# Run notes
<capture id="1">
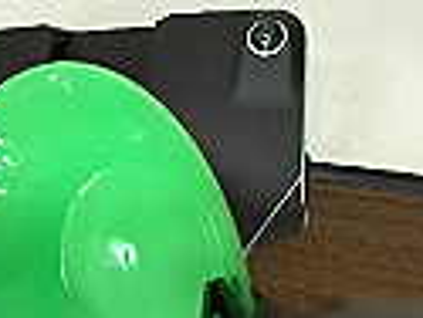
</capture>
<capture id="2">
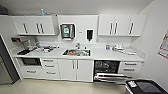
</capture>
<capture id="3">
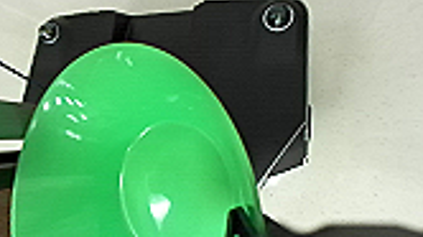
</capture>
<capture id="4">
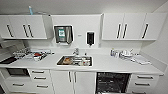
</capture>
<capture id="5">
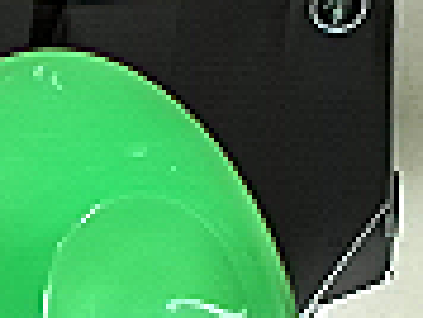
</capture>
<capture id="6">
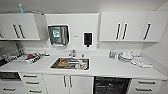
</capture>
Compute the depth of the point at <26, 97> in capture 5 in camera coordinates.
17.0 centimetres
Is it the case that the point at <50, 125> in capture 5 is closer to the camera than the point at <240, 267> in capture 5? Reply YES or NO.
NO
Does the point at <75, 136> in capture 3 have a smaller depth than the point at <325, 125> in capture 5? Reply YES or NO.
YES
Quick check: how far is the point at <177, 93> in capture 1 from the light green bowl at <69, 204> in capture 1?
29.6 centimetres
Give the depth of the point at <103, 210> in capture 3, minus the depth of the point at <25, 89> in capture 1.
2.6 centimetres
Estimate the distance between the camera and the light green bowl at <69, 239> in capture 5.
18.3 centimetres
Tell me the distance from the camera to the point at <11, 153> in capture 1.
16.7 centimetres
